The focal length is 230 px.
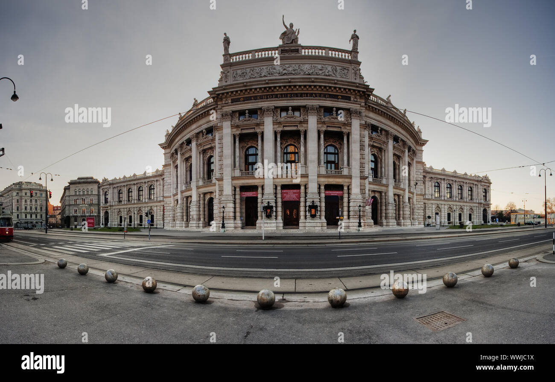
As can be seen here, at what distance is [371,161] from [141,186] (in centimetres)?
6286

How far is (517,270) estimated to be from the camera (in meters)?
8.67

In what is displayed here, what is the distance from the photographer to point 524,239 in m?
21.3

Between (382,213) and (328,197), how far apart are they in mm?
10445

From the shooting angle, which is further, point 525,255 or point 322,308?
point 525,255

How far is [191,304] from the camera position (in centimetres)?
547

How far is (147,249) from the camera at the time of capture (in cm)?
1539

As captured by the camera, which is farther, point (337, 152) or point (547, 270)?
point (337, 152)

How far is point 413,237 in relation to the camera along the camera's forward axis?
2167 cm

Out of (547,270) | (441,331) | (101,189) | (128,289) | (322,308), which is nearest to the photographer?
(441,331)

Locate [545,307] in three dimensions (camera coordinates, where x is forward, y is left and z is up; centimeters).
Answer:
(498, -579, -252)

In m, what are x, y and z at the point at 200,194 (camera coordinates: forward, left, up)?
(37.56, 12.47, -0.63)

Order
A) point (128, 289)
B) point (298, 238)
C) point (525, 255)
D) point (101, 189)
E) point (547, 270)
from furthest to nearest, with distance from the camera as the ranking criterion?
1. point (101, 189)
2. point (298, 238)
3. point (525, 255)
4. point (547, 270)
5. point (128, 289)

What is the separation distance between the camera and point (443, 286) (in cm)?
677

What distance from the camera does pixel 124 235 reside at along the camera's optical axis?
25359 millimetres

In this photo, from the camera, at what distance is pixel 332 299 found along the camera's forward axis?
514 cm

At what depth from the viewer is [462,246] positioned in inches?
622

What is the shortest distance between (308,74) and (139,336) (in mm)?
32940

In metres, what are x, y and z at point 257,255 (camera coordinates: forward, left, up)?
(12.74, 1.10, -3.56)

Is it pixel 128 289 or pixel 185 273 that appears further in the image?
pixel 185 273

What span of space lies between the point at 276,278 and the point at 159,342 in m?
4.36

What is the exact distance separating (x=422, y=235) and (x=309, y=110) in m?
19.9
